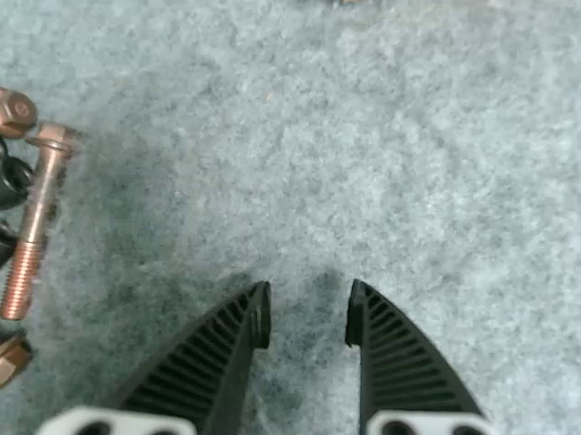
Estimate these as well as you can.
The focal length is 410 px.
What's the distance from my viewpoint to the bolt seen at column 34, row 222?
15.4 cm
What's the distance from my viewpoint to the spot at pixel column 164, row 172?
15.3 cm
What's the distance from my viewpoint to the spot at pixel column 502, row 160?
13.2 cm
